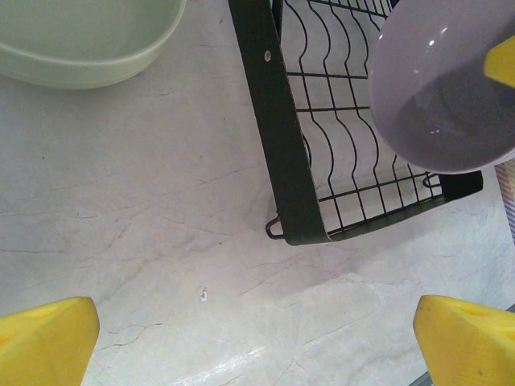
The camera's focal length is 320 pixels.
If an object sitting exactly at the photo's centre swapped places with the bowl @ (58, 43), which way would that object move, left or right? Left
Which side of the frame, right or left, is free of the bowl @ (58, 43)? Right
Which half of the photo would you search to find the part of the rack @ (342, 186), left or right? Right
